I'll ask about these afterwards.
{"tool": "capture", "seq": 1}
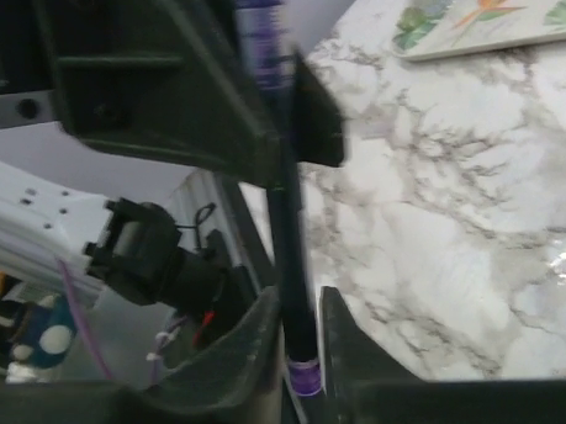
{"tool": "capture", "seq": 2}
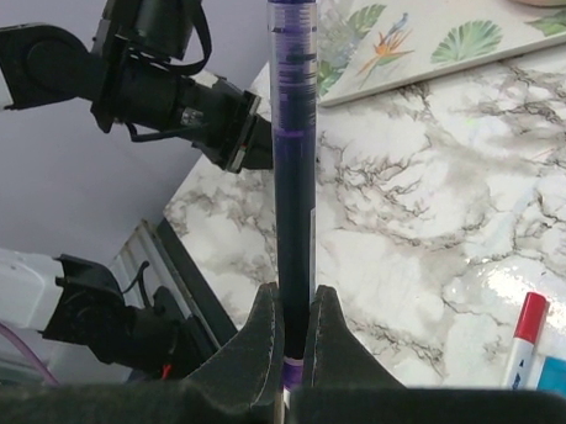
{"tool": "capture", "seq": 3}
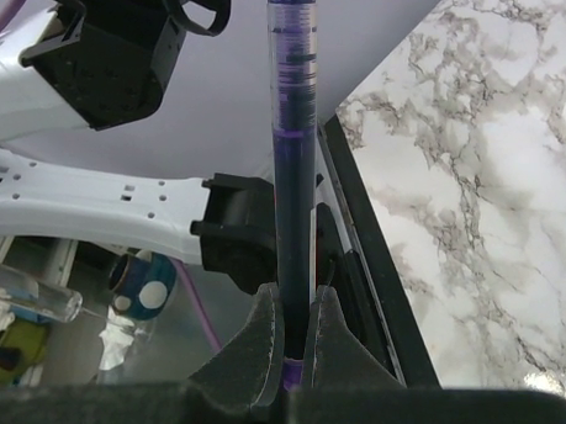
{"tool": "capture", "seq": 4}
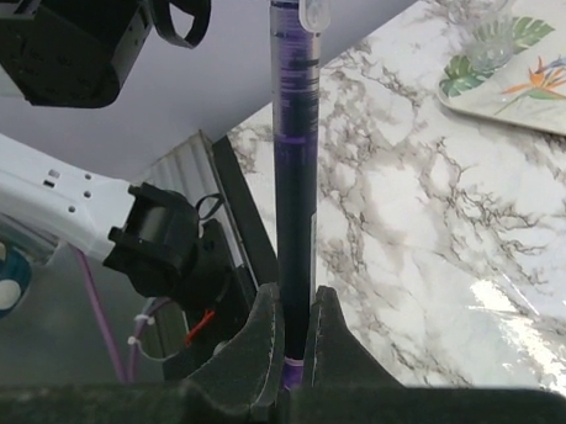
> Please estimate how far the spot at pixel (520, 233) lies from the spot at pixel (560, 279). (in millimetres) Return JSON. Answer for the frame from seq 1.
{"estimate_mm": 44}
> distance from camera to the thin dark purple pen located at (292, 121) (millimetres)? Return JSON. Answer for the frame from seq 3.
{"estimate_mm": 103}
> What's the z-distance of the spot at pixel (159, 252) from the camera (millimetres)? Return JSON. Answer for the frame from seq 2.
{"estimate_mm": 708}
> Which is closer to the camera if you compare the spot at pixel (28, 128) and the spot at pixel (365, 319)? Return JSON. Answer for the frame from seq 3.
{"estimate": "spot at pixel (28, 128)"}
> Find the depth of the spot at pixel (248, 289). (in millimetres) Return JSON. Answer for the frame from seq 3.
{"estimate_mm": 444}
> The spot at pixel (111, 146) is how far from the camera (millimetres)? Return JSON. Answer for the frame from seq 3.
{"estimate_mm": 707}
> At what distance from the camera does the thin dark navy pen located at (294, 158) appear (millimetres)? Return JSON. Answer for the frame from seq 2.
{"estimate_mm": 107}
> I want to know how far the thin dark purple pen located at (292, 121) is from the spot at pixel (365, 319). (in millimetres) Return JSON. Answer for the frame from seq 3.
{"estimate_mm": 348}
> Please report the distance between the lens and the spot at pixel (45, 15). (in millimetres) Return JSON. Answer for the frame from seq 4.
{"estimate_mm": 229}
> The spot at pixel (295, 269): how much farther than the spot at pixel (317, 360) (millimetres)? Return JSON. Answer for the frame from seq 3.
{"estimate_mm": 33}
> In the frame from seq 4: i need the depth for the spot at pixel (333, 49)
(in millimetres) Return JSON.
{"estimate_mm": 715}
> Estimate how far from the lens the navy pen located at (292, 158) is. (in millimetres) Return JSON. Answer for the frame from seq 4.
{"estimate_mm": 106}
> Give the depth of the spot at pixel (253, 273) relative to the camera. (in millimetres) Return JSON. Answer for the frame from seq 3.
{"estimate_mm": 425}
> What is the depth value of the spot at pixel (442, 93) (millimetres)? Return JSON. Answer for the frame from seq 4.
{"estimate_mm": 529}
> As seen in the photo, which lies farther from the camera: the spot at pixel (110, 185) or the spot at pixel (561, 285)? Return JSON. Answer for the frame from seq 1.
{"estimate": "spot at pixel (110, 185)"}
